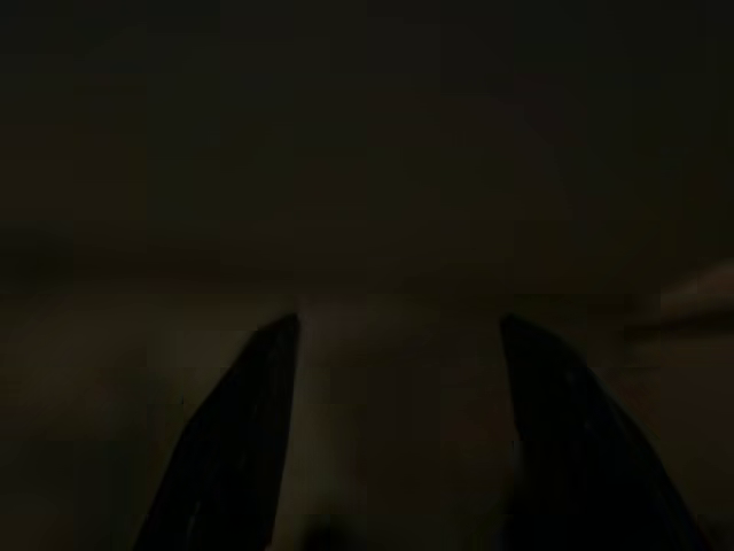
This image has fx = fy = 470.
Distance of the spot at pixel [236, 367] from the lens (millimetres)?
Roughly 91 mm.

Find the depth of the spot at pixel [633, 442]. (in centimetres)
Roughly 7.1 cm.

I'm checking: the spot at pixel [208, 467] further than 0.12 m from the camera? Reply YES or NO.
NO.

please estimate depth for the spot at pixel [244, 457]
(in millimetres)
Roughly 73 mm.

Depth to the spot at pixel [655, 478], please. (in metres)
Roughly 0.067 m.

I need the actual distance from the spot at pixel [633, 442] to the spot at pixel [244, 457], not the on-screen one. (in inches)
Roughly 2.4 in.

